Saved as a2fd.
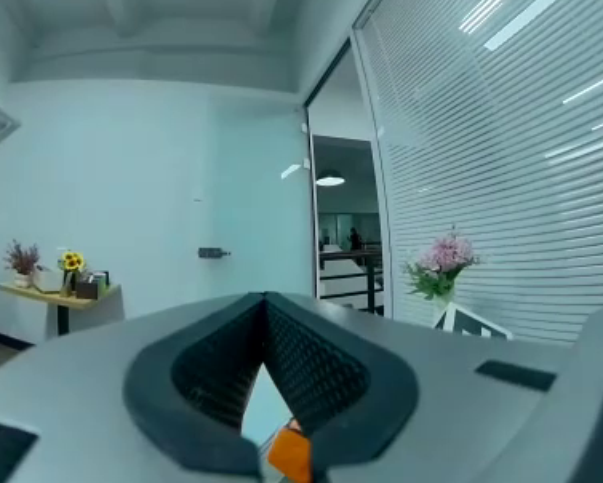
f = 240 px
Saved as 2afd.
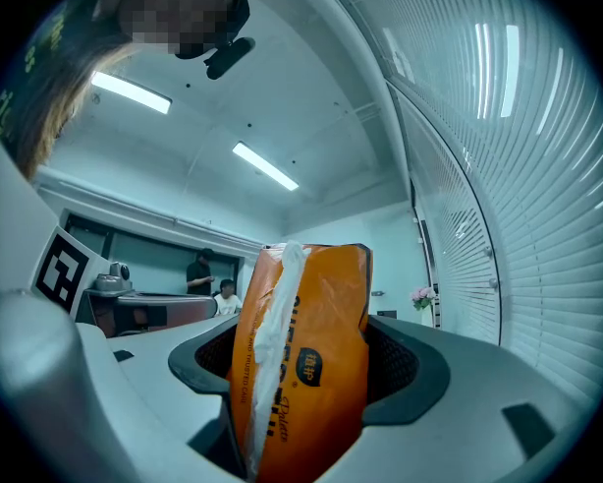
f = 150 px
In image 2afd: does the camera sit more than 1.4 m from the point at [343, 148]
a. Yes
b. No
a. Yes
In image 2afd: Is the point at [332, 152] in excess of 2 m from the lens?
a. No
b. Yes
b. Yes
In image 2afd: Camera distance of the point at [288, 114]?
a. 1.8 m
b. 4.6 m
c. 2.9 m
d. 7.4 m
a. 1.8 m
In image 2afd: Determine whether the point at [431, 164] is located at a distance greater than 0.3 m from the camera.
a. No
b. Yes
b. Yes
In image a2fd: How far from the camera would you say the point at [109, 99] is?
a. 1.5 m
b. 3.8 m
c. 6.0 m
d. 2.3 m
a. 1.5 m
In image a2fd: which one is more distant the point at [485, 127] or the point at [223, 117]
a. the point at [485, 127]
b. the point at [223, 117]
b. the point at [223, 117]
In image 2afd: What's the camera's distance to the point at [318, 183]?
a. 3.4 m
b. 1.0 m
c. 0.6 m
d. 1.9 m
a. 3.4 m
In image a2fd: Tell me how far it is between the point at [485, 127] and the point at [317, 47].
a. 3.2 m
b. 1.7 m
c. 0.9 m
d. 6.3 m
b. 1.7 m
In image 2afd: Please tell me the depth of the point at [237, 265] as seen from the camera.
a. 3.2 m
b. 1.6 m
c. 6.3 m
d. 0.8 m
a. 3.2 m
